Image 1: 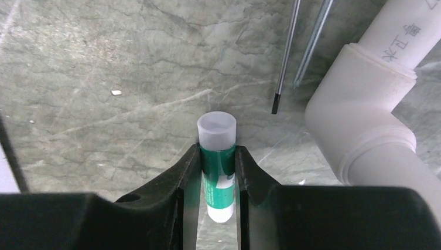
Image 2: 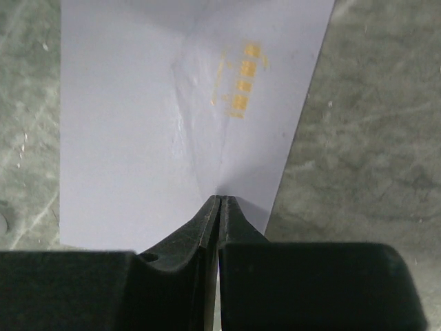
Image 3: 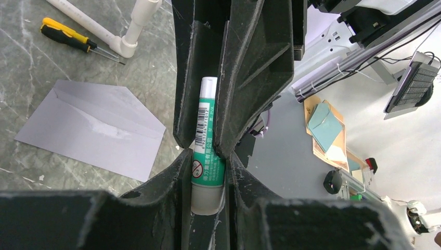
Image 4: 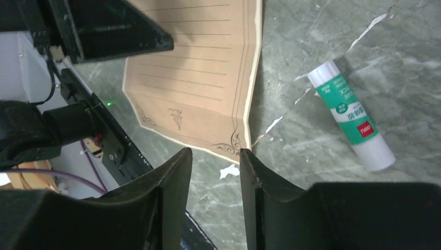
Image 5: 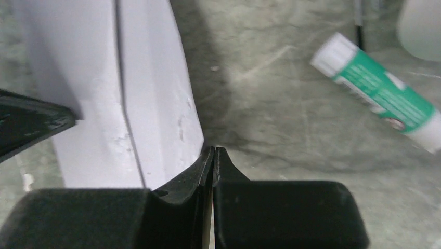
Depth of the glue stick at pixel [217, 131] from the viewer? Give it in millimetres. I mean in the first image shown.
127

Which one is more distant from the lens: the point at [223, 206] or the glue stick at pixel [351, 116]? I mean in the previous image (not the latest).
point at [223, 206]

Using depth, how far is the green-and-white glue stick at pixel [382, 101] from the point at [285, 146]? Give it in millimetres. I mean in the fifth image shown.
61

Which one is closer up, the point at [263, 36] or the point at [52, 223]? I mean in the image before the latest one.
point at [52, 223]

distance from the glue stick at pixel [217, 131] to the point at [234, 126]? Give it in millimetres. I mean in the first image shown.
10

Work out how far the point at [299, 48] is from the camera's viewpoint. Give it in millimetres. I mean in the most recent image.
128

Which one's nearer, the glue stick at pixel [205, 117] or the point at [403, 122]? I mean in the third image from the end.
glue stick at pixel [205, 117]

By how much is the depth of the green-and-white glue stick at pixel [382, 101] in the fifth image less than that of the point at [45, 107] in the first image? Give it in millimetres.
21

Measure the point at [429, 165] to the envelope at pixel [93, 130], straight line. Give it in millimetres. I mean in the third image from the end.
1858

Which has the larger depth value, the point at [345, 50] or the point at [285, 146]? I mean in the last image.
point at [285, 146]

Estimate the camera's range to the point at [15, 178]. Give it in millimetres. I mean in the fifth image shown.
241

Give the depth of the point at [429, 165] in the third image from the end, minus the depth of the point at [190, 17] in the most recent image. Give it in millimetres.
1263

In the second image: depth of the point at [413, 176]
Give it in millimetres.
138

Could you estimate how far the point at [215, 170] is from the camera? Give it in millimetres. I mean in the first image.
138

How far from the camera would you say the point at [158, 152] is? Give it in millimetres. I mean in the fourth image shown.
329

